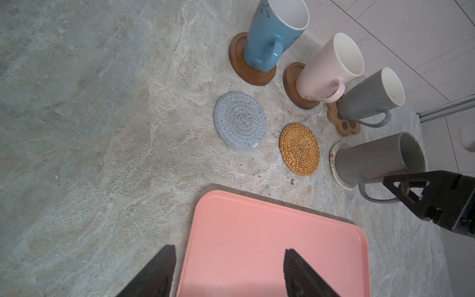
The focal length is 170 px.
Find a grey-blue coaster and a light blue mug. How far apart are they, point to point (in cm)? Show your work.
Grey-blue coaster: at (240, 119), depth: about 30.6 cm
Light blue mug: at (269, 41), depth: about 26.7 cm
Offset in the image plane: about 11.7 cm
Depth offset = 30.6 - 26.7 = 3.9 cm
Distance = sqrt(offset in the image plane^2 + depth offset^2) = sqrt(11.7^2 + 3.9^2) = 12.3 cm
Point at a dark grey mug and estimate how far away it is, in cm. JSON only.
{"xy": [376, 95], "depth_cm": 34.5}
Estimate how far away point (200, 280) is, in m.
0.230
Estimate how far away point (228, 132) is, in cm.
29.1
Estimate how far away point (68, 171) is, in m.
0.202
